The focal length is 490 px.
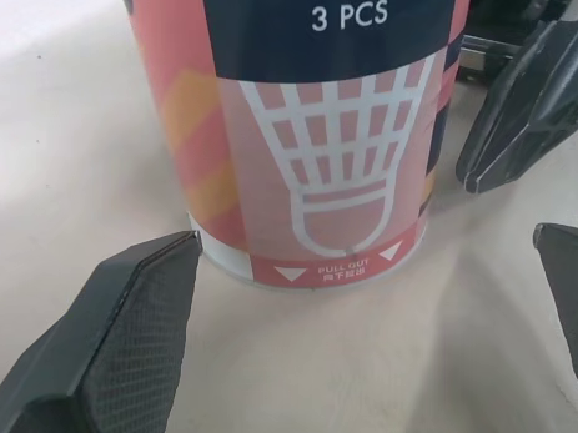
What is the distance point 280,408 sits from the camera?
96 mm

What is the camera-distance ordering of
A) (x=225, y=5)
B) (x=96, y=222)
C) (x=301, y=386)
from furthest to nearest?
(x=96, y=222), (x=301, y=386), (x=225, y=5)

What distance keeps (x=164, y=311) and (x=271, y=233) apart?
2.9 centimetres

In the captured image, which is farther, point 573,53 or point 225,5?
point 573,53

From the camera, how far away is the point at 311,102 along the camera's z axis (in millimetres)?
79

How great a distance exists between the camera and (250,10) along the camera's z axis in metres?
0.07

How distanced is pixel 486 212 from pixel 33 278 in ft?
0.38

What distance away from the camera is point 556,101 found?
0.10 meters

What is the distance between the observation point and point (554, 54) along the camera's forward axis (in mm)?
110

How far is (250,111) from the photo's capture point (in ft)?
0.27

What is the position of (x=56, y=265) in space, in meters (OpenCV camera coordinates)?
(-0.057, 0.012, 0.124)

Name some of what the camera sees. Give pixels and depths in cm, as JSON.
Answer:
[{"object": "tube", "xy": [302, 94], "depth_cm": 7.8}]

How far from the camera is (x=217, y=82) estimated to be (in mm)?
80

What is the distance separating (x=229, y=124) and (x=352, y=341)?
0.05 meters

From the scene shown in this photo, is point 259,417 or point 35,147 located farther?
point 35,147

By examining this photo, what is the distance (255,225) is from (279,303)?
23mm

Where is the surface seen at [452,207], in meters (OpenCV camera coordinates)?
(0.044, -0.002, 0.130)

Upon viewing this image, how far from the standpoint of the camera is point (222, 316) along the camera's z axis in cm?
11.2
